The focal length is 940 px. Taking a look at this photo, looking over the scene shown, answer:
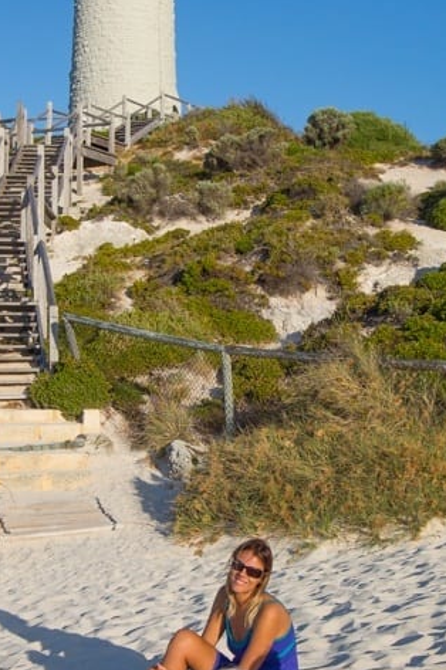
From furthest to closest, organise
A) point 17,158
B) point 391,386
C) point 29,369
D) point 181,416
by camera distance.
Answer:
point 17,158, point 29,369, point 181,416, point 391,386

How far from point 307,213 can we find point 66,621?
14.0 m

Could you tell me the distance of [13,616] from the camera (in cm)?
690

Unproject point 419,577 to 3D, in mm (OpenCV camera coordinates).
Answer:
(1361, 1675, 6409)

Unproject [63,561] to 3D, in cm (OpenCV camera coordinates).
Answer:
(-144, 204, 846)

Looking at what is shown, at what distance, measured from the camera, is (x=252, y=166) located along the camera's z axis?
23426mm

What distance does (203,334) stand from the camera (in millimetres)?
14764

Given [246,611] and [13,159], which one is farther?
[13,159]

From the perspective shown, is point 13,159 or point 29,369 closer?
point 29,369

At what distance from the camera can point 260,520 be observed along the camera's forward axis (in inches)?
315

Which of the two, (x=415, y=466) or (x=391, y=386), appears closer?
(x=415, y=466)

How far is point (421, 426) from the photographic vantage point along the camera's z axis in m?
8.34

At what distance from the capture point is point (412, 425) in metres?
8.44

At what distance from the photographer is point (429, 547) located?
7.01 meters

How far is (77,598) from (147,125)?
22.7 metres

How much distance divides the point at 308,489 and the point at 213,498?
103cm

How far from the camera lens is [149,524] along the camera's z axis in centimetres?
928

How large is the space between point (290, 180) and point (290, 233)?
3.71 meters

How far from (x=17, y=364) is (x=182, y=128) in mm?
15228

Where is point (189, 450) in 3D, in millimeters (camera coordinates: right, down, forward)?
(-365, 1274, 10301)

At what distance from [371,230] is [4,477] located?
10.7 metres

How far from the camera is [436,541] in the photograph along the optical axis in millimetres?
7095

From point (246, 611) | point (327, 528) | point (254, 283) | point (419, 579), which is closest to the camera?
point (246, 611)
